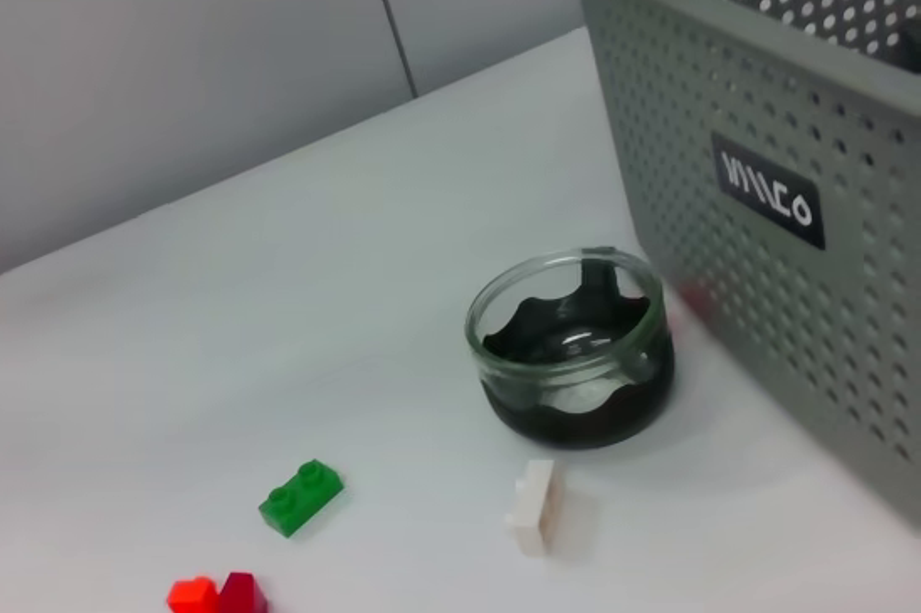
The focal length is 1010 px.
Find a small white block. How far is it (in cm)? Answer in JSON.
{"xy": [530, 523], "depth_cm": 34.5}
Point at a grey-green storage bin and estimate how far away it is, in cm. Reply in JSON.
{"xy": [750, 15], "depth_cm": 27.2}
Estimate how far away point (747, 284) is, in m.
0.34
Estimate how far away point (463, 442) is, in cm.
40.8
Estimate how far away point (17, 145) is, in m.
0.66
